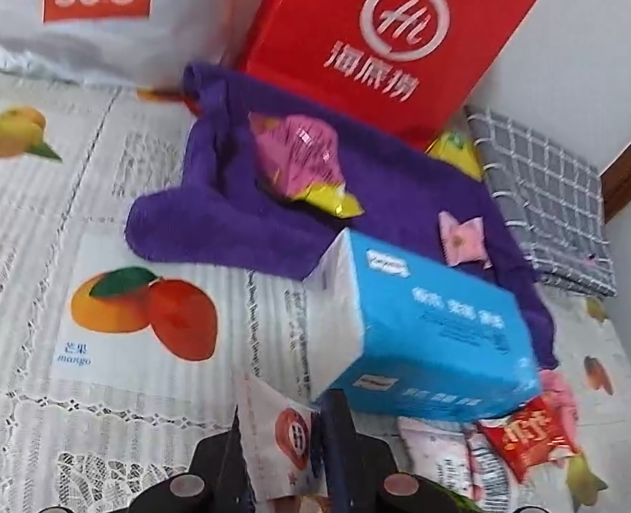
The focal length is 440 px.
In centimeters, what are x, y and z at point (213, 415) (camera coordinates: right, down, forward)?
(-5.0, 7.9, 20.5)

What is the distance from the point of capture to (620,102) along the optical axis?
0.584 meters

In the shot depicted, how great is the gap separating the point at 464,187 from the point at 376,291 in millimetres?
309

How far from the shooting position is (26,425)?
6.05 inches

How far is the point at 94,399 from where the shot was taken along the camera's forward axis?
0.179m

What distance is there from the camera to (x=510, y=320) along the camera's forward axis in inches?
11.22

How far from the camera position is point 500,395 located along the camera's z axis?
257 mm

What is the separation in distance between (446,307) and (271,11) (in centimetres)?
29.6

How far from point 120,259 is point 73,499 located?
137 mm

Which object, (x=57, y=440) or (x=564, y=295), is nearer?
(x=57, y=440)

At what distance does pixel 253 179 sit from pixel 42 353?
21.3 cm

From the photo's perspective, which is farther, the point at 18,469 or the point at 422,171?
the point at 422,171

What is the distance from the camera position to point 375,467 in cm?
8.0

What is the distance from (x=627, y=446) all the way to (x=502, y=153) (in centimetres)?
39.8

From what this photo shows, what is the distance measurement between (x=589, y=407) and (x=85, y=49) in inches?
23.25

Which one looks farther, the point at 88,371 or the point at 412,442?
the point at 412,442

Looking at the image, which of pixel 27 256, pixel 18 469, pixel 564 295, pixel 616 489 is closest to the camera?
pixel 18 469

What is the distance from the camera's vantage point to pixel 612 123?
617 millimetres

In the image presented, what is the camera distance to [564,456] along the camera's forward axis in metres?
0.253

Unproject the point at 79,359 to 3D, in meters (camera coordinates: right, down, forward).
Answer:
(-0.114, 0.049, 0.187)

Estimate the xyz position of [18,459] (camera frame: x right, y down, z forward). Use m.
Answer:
(-0.127, 0.085, 0.142)

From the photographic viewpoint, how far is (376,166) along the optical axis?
1.489 ft

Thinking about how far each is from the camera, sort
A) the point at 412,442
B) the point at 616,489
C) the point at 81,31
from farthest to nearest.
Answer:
the point at 616,489, the point at 81,31, the point at 412,442
